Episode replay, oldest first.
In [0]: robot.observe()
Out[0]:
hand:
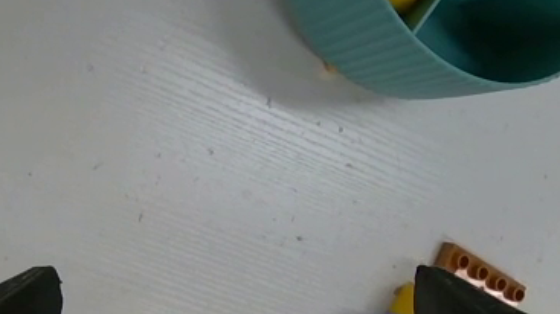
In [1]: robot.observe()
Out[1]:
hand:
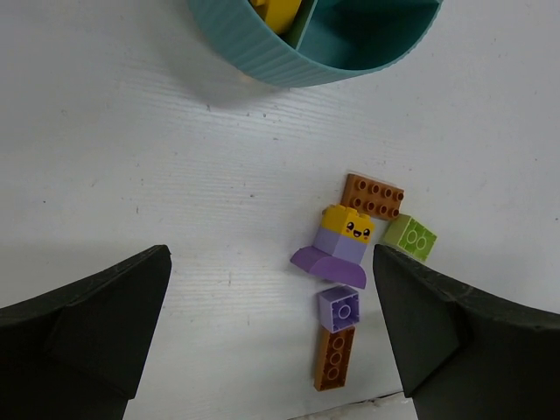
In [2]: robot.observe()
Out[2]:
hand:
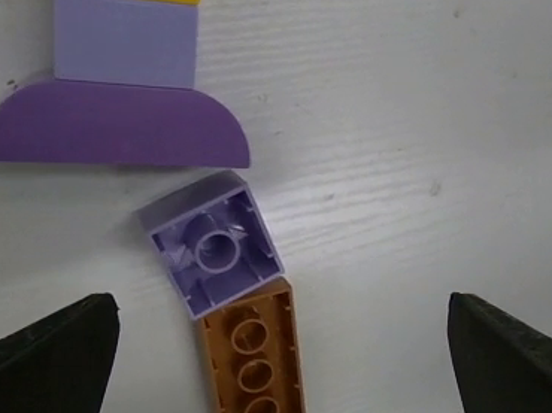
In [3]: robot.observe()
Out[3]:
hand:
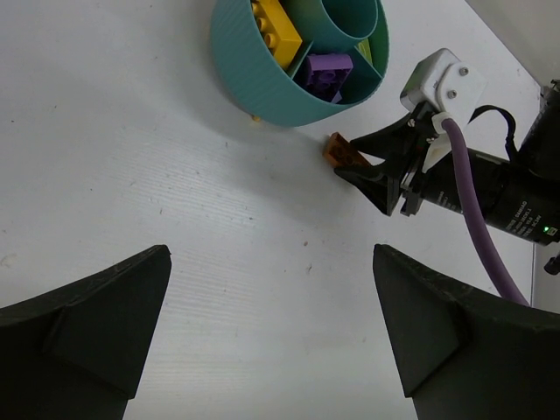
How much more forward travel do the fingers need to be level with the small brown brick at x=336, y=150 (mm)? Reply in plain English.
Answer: Along the gripper's pointing direction, the small brown brick at x=336, y=150 lies ahead of the fingertips by 213 mm.
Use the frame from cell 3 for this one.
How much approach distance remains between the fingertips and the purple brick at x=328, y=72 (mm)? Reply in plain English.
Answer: Looking down the gripper's axis, the fingertips are behind the purple brick at x=328, y=72 by 164 mm.
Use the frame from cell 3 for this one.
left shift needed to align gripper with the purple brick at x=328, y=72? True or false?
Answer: False
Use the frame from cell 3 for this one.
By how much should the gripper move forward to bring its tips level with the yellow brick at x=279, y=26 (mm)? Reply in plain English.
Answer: The forward distance from the fingertips along the approach axis to the yellow brick at x=279, y=26 is 173 mm.
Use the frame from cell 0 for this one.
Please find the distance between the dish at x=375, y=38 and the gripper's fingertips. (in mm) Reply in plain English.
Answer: The dish at x=375, y=38 is located 139 mm from the end effector's fingertips.
